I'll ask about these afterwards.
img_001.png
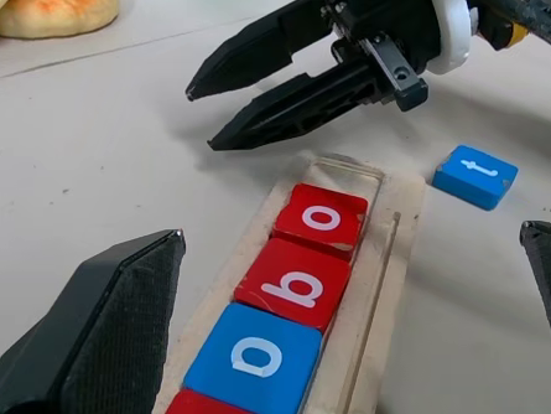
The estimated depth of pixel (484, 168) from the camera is 8.8 inches.
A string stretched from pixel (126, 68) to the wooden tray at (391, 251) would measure 7.9 inches.
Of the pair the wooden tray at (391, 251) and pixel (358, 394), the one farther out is the wooden tray at (391, 251).
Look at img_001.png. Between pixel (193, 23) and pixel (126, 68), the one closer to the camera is pixel (126, 68).
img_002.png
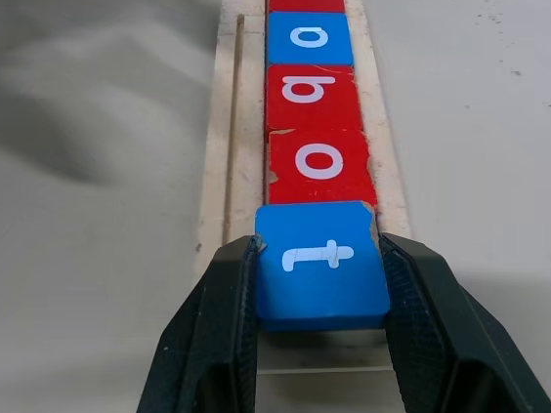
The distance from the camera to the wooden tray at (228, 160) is 4.9 inches.
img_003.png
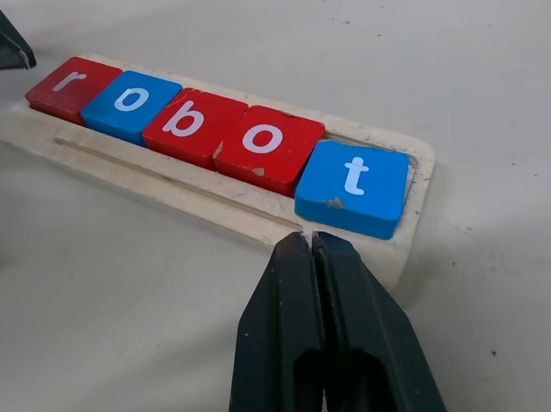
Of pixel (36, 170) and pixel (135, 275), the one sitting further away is pixel (36, 170).
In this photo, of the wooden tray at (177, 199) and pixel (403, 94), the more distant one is pixel (403, 94).
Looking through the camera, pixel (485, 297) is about 3.9 inches away.
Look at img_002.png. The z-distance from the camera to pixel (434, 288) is 2.7 inches.
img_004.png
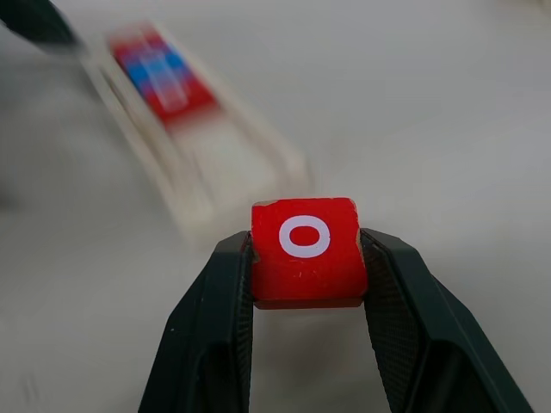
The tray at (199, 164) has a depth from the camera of 6.4 inches.
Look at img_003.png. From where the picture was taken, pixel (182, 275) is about 4.3 inches away.
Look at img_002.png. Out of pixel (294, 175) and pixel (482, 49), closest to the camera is pixel (294, 175).
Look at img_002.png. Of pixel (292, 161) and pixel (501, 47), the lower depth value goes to pixel (292, 161).
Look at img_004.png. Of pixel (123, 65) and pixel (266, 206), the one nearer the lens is pixel (266, 206).
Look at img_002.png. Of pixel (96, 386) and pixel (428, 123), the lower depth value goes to pixel (96, 386).
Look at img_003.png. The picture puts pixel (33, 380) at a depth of 3.8 inches.
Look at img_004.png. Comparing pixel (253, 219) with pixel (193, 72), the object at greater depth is pixel (193, 72).
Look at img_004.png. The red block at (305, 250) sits 3.5 inches from the camera.
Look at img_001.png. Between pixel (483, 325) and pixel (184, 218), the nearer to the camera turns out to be pixel (483, 325).
